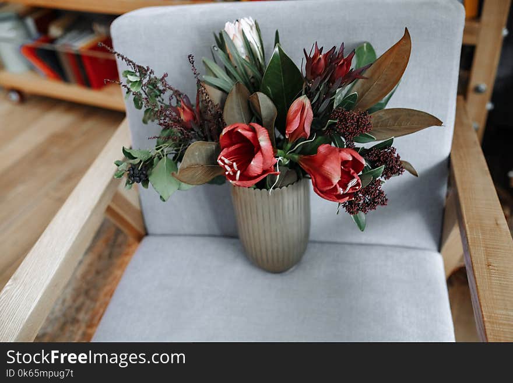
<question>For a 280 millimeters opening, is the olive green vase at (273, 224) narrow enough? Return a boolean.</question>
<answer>True</answer>
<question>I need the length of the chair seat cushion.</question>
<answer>603 millimeters.</answer>
